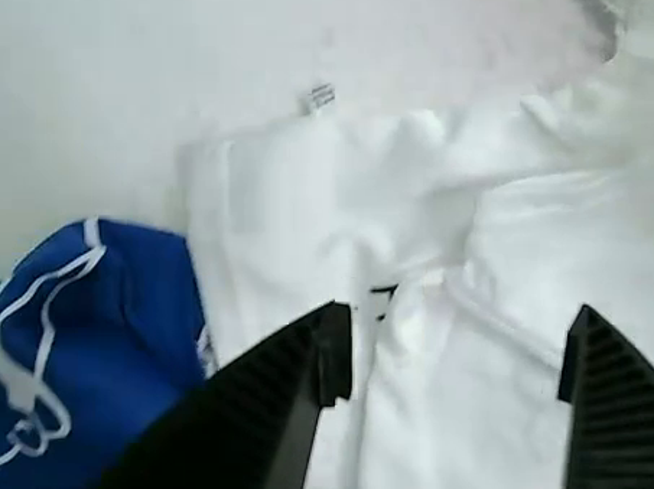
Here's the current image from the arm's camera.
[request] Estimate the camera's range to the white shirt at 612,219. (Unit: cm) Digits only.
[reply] 25.0
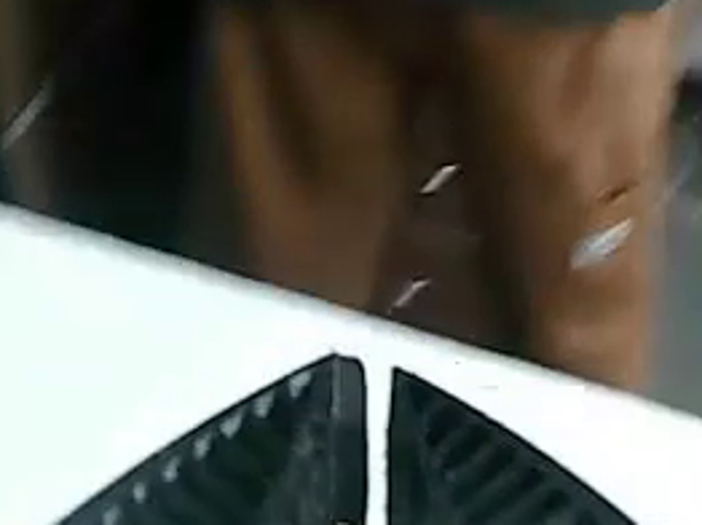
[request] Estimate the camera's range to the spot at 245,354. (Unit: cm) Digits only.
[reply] 55.4
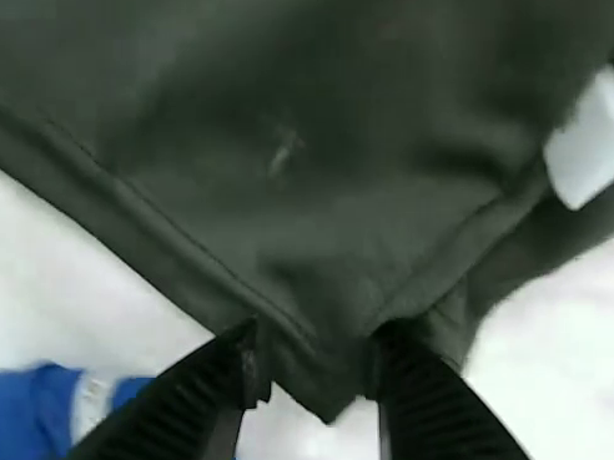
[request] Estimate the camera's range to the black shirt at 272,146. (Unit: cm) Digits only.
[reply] 14.8
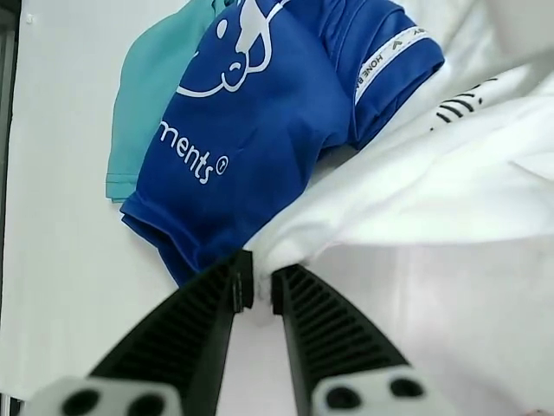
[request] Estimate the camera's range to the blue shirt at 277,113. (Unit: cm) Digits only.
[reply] 21.0
